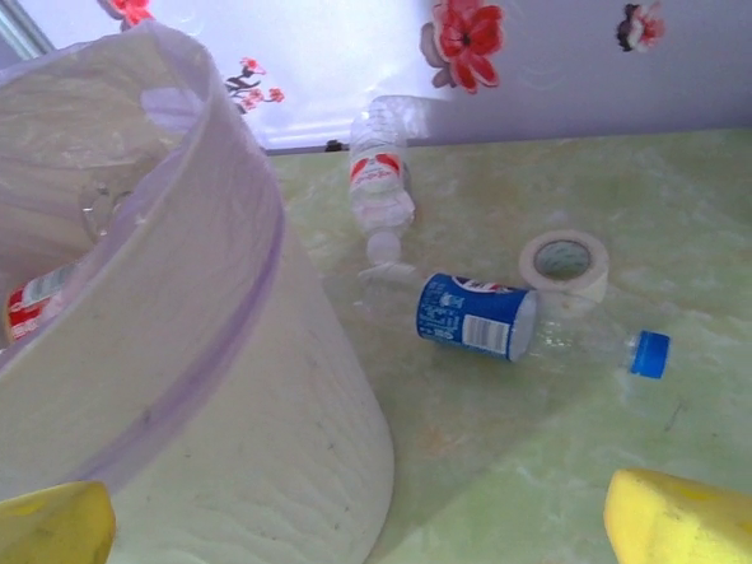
To keep a napkin apart from the white tape roll, which side of the photo, right or left, should it be placed on?
1) left 2) right
Answer: 1) left
Left or right: which direction should I push the white tape roll to close its gap with the photo's centre line?
1) right 2) left
Answer: 2) left
Which side edge of the image is the blue cap at [654, 344] not close to, left or right?
1) left 2) right
Answer: 1) left
